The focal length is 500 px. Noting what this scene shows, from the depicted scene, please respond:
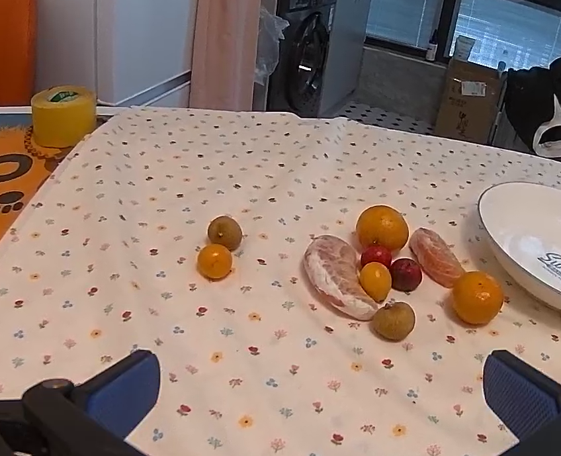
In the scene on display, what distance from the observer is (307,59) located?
199.4 centimetres

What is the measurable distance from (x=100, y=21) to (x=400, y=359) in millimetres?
945

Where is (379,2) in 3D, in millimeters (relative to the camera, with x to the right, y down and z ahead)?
(579, -1377, 2745)

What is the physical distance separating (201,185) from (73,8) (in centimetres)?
75.0

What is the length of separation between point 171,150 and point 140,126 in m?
0.080

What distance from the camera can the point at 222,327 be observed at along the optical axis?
1.048 feet

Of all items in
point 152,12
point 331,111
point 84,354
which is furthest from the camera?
point 331,111

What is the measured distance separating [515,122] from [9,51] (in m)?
1.287

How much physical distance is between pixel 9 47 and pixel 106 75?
236mm

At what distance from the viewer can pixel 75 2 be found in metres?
0.936

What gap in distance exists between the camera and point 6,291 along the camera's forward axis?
320mm

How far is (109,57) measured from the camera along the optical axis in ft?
3.216

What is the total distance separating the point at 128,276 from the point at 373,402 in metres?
0.185

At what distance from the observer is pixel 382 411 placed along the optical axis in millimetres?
275

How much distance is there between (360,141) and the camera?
0.606 metres

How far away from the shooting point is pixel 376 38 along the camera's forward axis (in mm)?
2843

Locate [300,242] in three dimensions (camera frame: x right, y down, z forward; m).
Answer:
(0.016, 0.012, 0.413)

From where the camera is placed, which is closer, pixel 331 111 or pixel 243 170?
pixel 243 170

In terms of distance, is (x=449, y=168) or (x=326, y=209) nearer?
(x=326, y=209)

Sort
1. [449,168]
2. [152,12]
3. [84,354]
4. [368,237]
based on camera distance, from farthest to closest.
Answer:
[152,12] > [449,168] > [368,237] > [84,354]

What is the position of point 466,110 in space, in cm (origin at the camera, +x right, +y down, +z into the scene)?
(98.4, -63.6, 245.0)

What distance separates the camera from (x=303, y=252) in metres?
0.404

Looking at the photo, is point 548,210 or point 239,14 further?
point 239,14
